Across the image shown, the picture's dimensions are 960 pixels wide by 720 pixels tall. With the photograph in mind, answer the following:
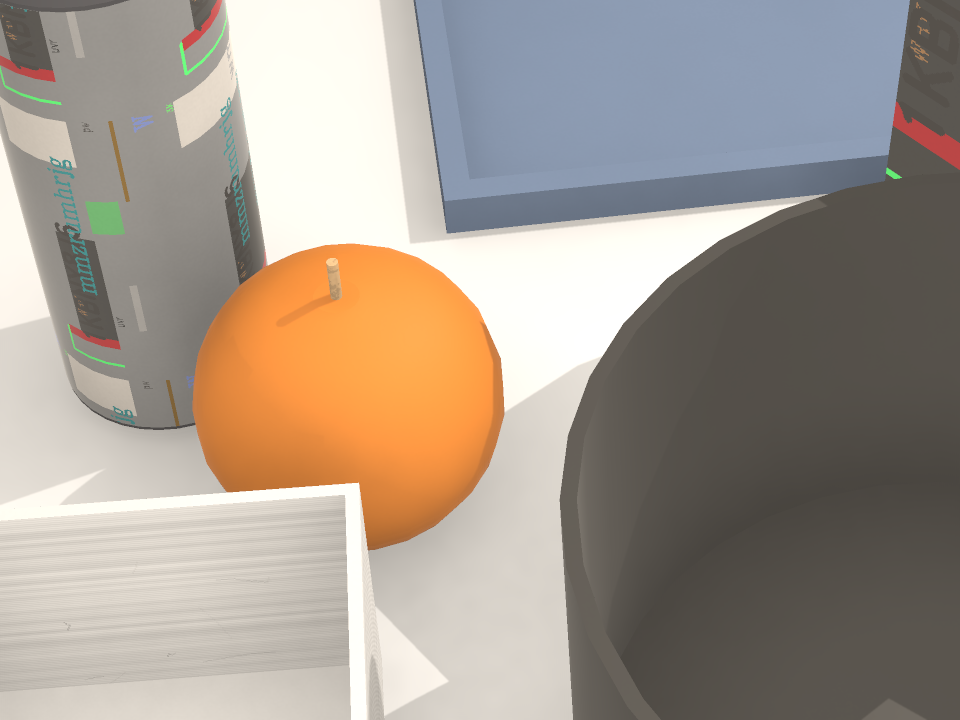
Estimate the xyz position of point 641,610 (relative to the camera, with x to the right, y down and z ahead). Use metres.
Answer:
(0.035, 0.055, 0.454)

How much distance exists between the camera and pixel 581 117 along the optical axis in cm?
57.3

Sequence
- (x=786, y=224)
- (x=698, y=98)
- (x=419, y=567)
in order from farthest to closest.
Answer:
(x=698, y=98)
(x=419, y=567)
(x=786, y=224)

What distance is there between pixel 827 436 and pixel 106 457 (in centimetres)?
17.1

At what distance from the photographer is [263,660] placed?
0.449 meters

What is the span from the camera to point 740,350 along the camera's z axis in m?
0.428

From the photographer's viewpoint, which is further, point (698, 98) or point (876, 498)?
point (698, 98)

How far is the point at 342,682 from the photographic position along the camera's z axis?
1.475 feet

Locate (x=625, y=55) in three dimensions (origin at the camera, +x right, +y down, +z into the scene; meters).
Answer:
(0.041, -0.086, 0.590)

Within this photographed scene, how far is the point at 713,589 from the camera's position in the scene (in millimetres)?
461

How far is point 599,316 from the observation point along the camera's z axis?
525mm

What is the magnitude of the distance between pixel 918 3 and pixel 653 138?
0.400 ft

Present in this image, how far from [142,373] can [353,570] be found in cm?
11.0

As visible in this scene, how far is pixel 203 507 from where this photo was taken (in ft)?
1.346

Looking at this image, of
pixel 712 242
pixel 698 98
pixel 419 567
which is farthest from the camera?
pixel 698 98

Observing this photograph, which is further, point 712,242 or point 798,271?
point 712,242

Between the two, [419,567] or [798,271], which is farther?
[419,567]

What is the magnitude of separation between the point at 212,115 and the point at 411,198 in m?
0.120

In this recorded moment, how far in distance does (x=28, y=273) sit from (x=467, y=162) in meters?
0.120

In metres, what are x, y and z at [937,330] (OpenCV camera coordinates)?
(0.097, -0.006, 0.444)

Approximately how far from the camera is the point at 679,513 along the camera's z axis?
44.8 centimetres

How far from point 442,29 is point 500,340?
0.367ft

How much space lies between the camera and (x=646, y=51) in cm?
59.1
